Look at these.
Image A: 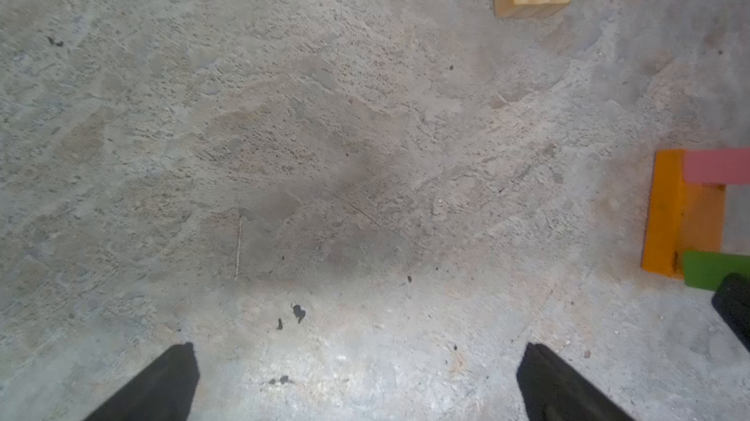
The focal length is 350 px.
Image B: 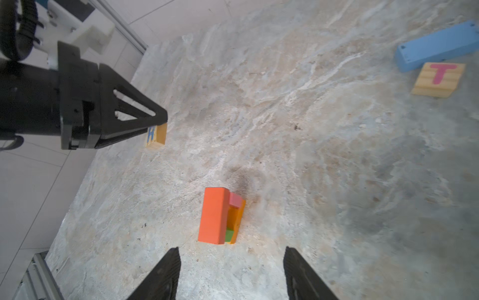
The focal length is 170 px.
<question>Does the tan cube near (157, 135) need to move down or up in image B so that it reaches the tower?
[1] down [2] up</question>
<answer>[1] down</answer>
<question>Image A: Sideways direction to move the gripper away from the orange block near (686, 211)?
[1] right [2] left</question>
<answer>[2] left</answer>
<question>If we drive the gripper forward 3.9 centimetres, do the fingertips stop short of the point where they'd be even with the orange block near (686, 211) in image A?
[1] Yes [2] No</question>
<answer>[1] Yes</answer>
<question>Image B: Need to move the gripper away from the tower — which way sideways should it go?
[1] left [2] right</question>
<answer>[2] right</answer>
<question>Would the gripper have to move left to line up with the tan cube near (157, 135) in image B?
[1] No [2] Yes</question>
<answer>[2] Yes</answer>
